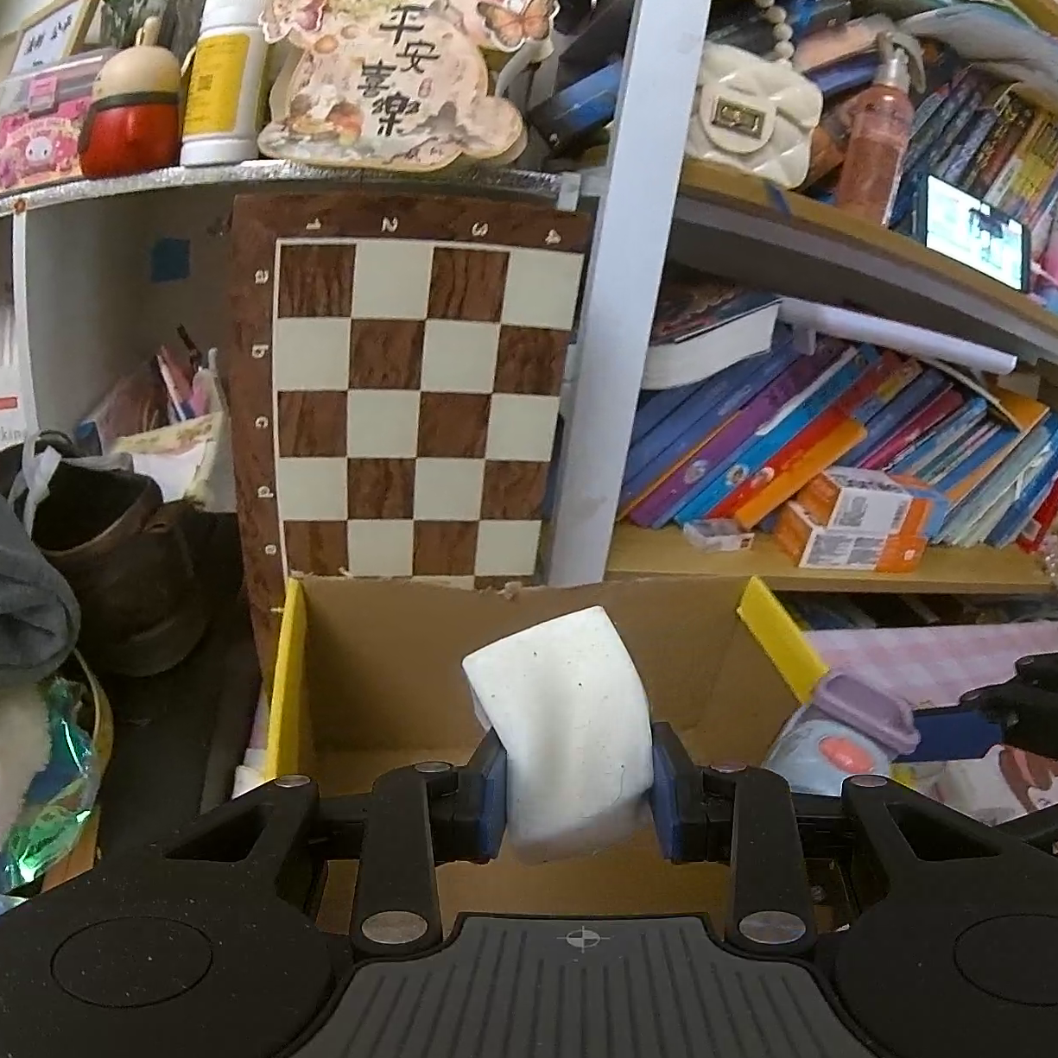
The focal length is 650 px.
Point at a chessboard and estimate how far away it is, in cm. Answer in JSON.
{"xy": [395, 366], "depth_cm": 24.5}
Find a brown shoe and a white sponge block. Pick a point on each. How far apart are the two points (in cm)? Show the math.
Brown shoe: at (92, 545), depth ≈ 23.0 cm
White sponge block: at (563, 697), depth ≈ 14.2 cm
Difference across the image ≈ 22.4 cm
Depth difference = 23.0 − 14.2 = 8.8 cm
Distance = √(difference across the image² + depth difference²) = √(22.4² + 8.8²) = 24.1 cm
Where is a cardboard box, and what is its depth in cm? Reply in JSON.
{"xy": [370, 693], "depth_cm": 31.0}
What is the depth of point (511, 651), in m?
0.149
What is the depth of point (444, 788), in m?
0.102
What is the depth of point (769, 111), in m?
0.305
